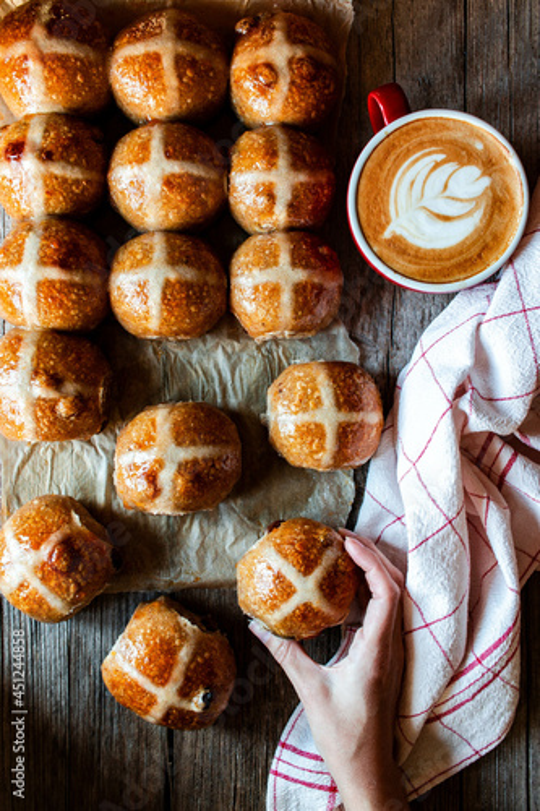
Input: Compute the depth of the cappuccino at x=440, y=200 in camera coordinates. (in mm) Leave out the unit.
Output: 494
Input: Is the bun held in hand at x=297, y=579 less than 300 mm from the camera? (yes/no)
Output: No
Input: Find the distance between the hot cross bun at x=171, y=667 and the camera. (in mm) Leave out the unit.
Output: 514
